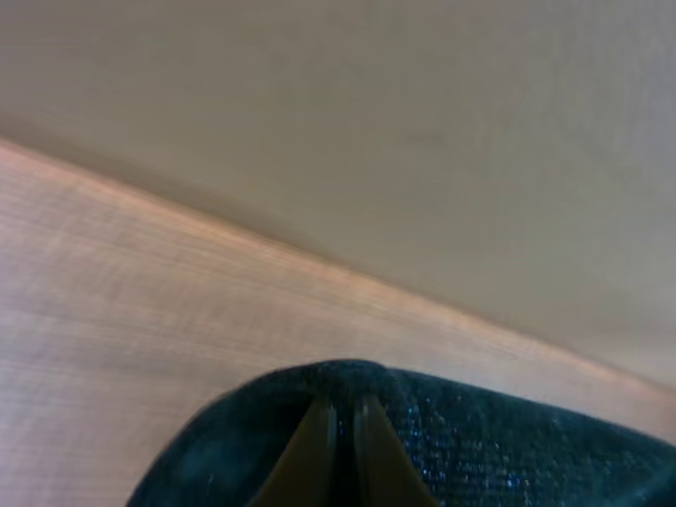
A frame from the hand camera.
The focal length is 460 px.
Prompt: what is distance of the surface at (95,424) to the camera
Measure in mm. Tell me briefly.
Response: Somewhere near 210 mm.

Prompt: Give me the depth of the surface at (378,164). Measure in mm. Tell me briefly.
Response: Close to 234 mm.

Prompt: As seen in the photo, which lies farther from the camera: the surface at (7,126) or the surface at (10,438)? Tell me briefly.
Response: The surface at (7,126) sits farther back.

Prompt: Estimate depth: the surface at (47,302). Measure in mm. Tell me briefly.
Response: That's 220 mm.

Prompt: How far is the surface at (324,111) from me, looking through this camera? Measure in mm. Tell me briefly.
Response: It's roughly 207 mm from the lens.

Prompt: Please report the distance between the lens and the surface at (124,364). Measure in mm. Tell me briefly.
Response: That's 227 mm.

